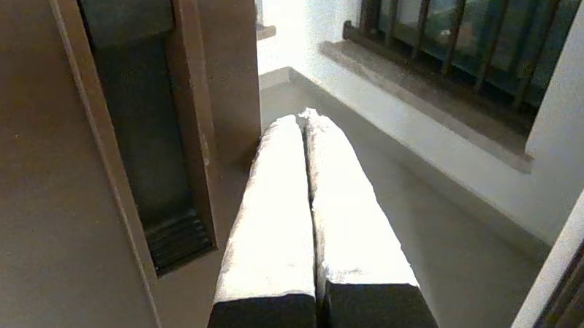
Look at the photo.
For this image, is the camera closer to the spot at pixel column 501, row 273 or not, when compared with the spot at pixel column 378, row 40?
Yes.
Is it more than 300 cm from the camera to the spot at pixel column 468, row 88?
No.
Camera-to-spot at pixel column 347, row 90 range, in centimetres?
191 cm.
Estimate how far from the lens the spot at pixel column 464, row 108 is. In centimetres, please.
154 cm.
In this picture, how far from the camera is the spot at pixel column 490, row 306, in centimetres?
129 cm.
If you measured straight from the spot at pixel column 490, row 306 to the spot at pixel column 501, row 273 with a ruler, what would you get, in centimetres?
12 cm.
